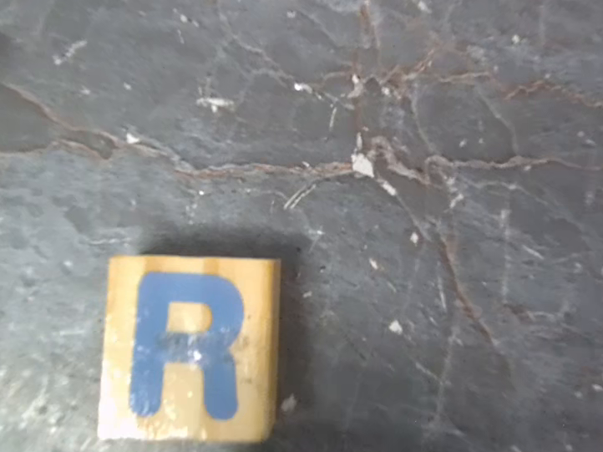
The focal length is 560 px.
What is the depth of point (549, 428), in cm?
11.4
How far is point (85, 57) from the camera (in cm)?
11.8
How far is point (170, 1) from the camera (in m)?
0.12
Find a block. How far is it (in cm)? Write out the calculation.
Location: (192, 312)
Edges: (103, 346), (276, 351)
Span in pixels = sqrt((276 - 103)^2 + (351 - 346)^2) = 173 px
Physical span ≈ 3.0 cm
Depth = focal length * physical span / span in pixels = 560 * 3.0 / 173 = 9.7 cm
